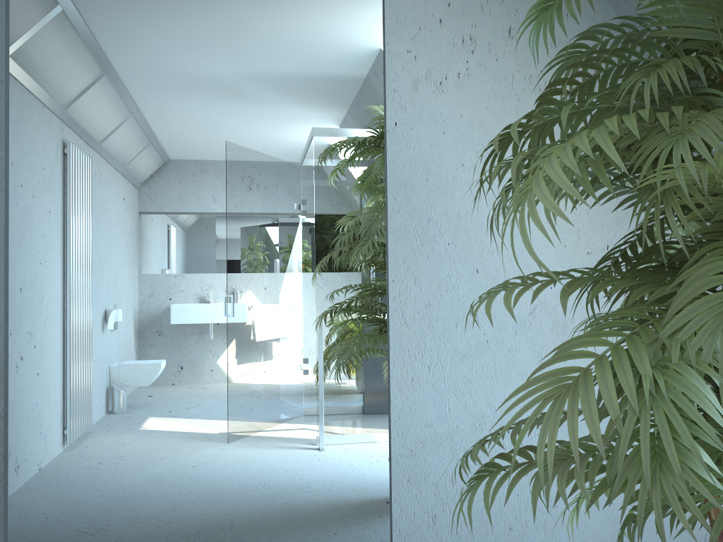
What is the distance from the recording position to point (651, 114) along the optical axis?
32.9 inches

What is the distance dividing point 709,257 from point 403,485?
1.35 meters

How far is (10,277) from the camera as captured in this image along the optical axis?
177cm

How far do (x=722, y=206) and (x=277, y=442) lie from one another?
4.57ft

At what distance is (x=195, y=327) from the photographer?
1.85 m

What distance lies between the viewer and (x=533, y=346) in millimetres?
2015

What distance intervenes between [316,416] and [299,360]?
0.18 metres

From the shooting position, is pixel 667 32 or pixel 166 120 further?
pixel 166 120

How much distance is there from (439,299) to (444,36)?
0.84 meters

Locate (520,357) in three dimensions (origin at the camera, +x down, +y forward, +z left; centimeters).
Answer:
(28, 201, -51)

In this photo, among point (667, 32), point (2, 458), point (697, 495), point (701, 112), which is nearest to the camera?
point (697, 495)

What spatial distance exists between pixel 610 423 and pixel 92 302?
5.00 feet

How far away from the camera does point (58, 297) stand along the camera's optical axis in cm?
179

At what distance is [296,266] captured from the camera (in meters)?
1.91

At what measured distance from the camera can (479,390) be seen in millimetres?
1979

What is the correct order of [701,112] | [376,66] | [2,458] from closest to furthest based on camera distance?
1. [701,112]
2. [2,458]
3. [376,66]

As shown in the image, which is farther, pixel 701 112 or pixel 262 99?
pixel 262 99

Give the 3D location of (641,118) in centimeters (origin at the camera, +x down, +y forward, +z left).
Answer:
(-27, 113, -51)

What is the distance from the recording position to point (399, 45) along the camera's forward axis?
197 cm

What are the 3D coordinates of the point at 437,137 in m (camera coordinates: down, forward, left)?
(-0.42, 1.98, -0.24)

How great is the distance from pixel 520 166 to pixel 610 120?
305 mm

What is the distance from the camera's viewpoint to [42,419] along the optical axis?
177 centimetres

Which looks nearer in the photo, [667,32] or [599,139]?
[599,139]
